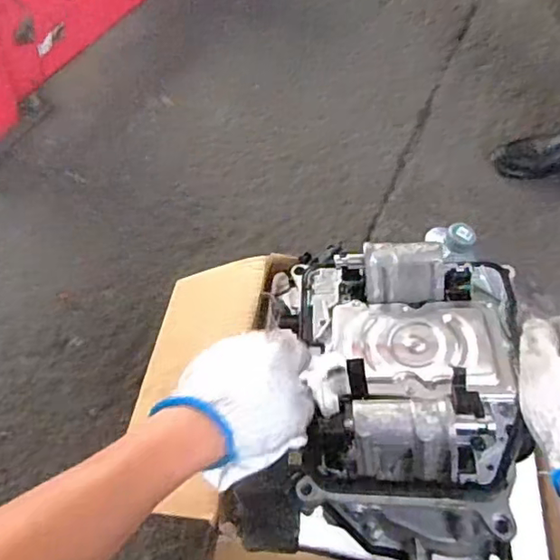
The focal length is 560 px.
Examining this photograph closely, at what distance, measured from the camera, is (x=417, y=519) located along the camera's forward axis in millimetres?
441

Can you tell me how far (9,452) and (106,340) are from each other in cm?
20.7

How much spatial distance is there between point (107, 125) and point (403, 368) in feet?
3.156

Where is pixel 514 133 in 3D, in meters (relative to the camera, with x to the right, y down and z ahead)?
(0.521, -0.332, 1.273)

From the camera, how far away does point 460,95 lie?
1398 mm

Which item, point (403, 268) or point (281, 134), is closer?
point (403, 268)

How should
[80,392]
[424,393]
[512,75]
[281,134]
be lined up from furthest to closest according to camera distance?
[512,75] > [281,134] > [80,392] > [424,393]

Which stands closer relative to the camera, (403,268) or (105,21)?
(403,268)

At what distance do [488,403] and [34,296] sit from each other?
0.770 metres

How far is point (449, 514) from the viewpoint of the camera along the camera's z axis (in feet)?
1.428

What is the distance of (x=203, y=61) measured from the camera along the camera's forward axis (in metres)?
1.358

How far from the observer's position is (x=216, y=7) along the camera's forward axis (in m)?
1.465

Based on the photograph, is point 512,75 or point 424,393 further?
point 512,75

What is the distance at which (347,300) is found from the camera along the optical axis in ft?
1.723

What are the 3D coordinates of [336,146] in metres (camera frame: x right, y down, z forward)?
(0.126, -0.305, 1.251)

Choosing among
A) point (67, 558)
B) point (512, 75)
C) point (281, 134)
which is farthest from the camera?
point (512, 75)

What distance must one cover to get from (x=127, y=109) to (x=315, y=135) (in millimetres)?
441

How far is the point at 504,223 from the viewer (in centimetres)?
129.7

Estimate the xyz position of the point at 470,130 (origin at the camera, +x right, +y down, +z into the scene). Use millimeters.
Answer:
(443, -352, 1315)

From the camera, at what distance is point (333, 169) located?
1.213m

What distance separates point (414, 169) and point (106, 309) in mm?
724

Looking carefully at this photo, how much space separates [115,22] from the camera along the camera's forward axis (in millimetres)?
1363

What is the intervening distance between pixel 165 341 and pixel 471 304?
355 millimetres
